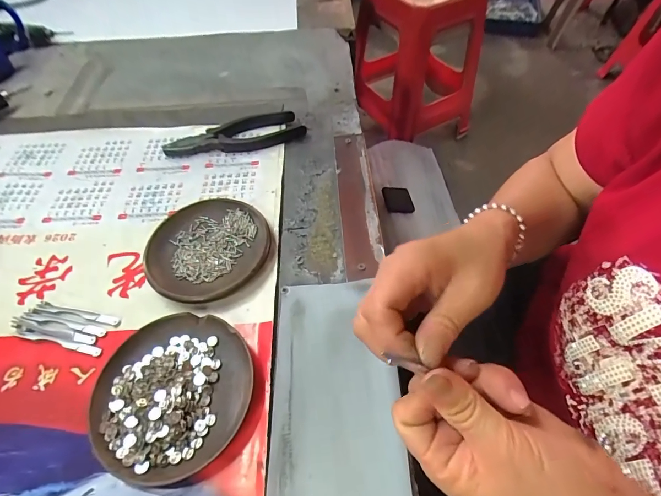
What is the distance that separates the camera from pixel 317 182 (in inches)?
16.14

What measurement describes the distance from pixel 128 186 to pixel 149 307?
6.74 inches

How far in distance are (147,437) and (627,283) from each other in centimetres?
33.3

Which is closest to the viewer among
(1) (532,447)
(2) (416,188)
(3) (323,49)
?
(1) (532,447)

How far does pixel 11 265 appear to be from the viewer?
14.24 inches

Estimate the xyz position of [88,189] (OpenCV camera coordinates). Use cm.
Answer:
(-27.8, -6.7, 42.3)

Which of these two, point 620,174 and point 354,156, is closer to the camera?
point 620,174

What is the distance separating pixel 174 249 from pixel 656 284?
0.37 m

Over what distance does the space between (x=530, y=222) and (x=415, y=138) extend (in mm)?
1050

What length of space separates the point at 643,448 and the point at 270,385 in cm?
23.8

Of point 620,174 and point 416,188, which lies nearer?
point 620,174

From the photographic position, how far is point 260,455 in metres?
0.25

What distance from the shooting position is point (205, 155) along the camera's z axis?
442 mm

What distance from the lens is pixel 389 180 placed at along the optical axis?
3.742 ft

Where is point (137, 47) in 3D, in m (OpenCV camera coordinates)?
(-0.327, -0.340, 0.624)

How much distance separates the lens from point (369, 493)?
0.23 metres

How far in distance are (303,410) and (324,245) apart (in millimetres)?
155

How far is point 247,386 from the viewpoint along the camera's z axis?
27.5 centimetres

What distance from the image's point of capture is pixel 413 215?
107.9 centimetres

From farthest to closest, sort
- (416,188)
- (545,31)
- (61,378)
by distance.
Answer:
(545,31) > (416,188) > (61,378)

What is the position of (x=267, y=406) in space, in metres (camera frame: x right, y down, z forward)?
(-0.046, 0.117, 0.271)

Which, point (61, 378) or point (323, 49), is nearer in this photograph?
point (61, 378)

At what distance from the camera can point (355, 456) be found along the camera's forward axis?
239mm
